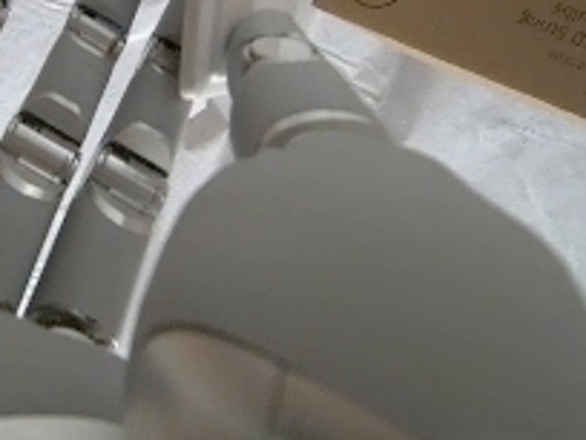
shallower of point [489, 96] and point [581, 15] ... point [581, 15]
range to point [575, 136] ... 99.2 cm
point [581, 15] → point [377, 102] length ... 53.6 cm
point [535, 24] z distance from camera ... 33.6 cm
